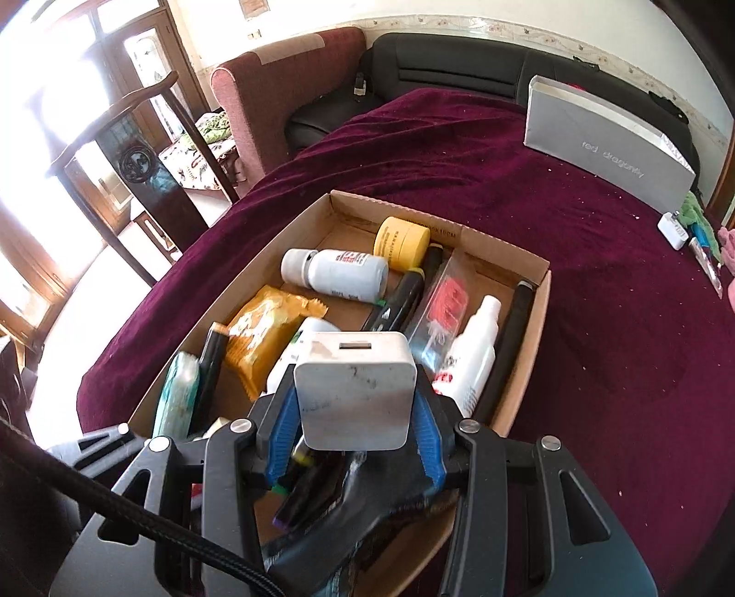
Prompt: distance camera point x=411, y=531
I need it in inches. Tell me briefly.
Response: The camera is separated from point x=411, y=531 by 5 in.

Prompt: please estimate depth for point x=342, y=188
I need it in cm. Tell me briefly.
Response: Point x=342, y=188 lies at roughly 30 cm from the camera.

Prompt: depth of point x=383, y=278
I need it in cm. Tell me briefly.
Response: Point x=383, y=278 is at a depth of 19 cm.

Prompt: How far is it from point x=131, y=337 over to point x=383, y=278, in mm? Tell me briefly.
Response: As the crow flies, point x=131, y=337 to point x=383, y=278 is 251 mm.

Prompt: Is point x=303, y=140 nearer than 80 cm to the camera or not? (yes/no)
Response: no

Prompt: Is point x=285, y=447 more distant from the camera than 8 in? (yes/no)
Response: no

